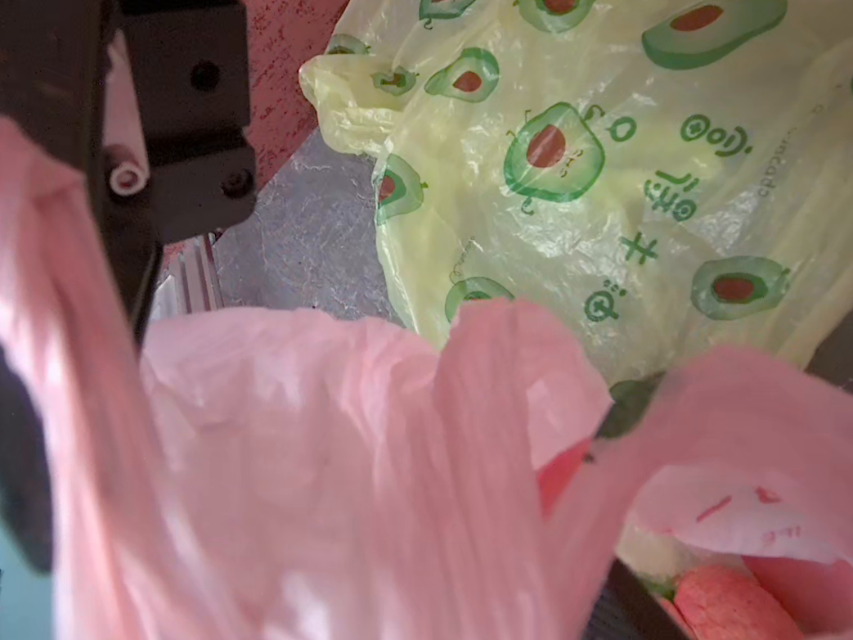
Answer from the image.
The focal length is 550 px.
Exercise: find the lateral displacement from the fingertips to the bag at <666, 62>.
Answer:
right by 16.2 cm
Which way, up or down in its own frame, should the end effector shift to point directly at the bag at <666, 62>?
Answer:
up
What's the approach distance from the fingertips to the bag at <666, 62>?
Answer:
~26.5 cm
